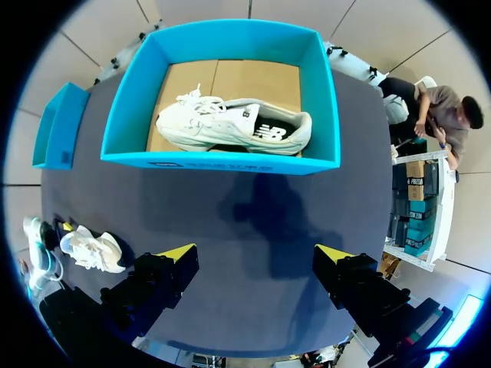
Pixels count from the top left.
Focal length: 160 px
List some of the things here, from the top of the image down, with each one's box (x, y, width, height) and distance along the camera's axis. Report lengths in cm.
1. brown cardboard box: [147, 60, 154, 92]; 32.4 cm
2. white sneaker: [156, 84, 155, 71]; 22.8 cm

